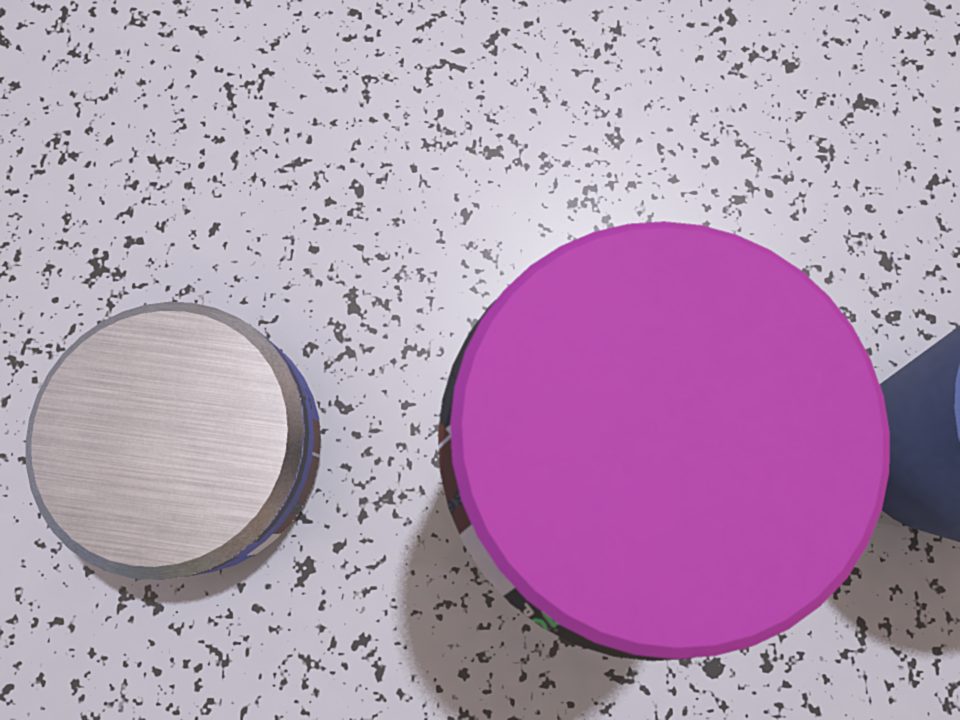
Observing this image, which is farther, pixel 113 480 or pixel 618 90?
pixel 618 90

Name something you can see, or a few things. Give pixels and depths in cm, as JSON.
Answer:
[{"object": "can", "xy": [171, 442], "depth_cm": 24.6}]

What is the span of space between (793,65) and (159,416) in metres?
0.26

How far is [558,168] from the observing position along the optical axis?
11.79 inches

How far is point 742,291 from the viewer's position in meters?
0.14

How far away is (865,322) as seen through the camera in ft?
0.94

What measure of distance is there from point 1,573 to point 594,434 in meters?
0.23

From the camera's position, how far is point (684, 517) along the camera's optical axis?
0.13 m

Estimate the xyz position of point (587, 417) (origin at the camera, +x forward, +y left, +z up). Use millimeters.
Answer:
(136, -18, -10)

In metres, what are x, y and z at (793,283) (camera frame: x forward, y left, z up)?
(0.140, -0.054, 0.013)

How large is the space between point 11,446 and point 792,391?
0.26 meters

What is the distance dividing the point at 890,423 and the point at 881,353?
2.08 inches

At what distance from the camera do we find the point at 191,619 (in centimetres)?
27.0

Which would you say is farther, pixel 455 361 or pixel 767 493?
pixel 455 361

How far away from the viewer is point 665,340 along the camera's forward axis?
13.9cm

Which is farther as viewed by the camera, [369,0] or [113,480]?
[369,0]

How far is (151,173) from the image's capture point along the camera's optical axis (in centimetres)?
30.0

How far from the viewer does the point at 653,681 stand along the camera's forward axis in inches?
10.43
